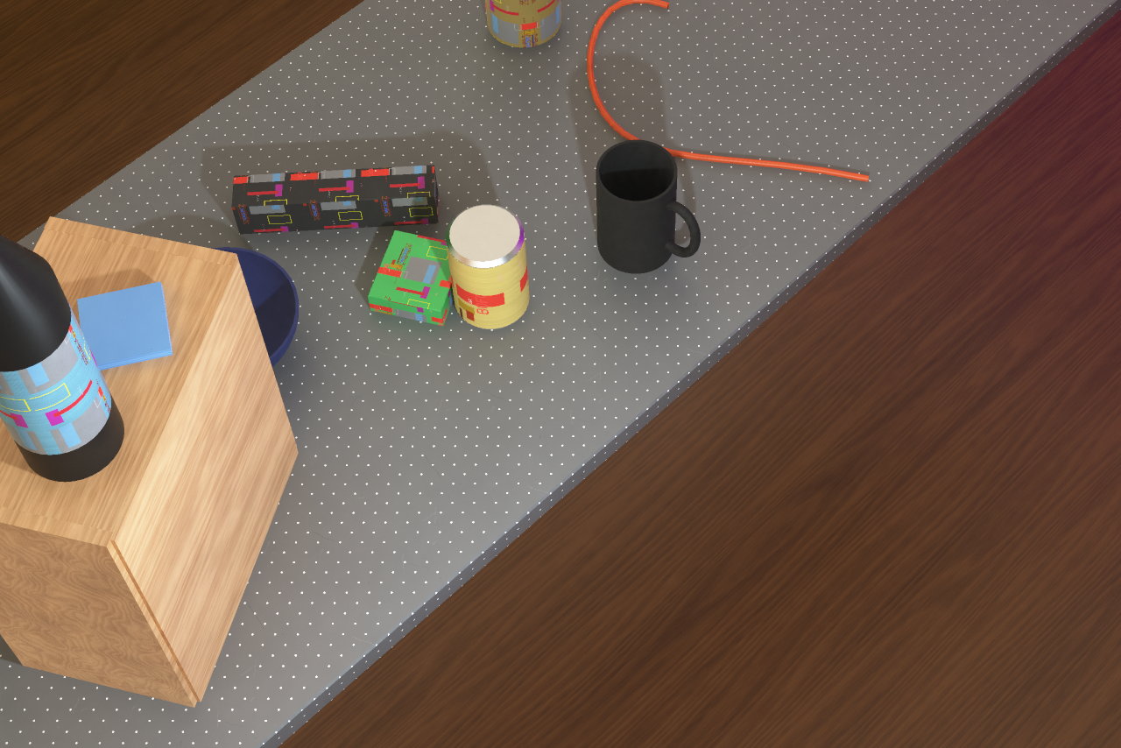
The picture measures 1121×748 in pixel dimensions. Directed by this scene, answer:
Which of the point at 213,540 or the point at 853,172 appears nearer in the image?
the point at 213,540

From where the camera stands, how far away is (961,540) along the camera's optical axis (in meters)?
2.621

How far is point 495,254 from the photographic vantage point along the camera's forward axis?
1.632 meters

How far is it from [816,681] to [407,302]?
1077 millimetres

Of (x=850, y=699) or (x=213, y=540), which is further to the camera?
(x=850, y=699)

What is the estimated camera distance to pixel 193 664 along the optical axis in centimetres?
148.5

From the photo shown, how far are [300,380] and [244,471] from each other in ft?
0.654

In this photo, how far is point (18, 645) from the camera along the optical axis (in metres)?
1.500

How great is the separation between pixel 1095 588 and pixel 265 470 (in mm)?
1465

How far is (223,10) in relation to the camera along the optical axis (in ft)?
10.664

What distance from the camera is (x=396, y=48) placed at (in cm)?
192.3

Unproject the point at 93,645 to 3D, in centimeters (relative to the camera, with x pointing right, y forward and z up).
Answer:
(-38.5, 145.2, -22.4)

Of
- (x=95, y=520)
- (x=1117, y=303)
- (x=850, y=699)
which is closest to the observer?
(x=95, y=520)

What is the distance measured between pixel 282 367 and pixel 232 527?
238mm

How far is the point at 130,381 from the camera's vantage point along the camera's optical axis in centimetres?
133.8

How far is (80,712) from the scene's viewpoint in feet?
4.987

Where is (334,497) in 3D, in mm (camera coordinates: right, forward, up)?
(-208, 1626, -113)
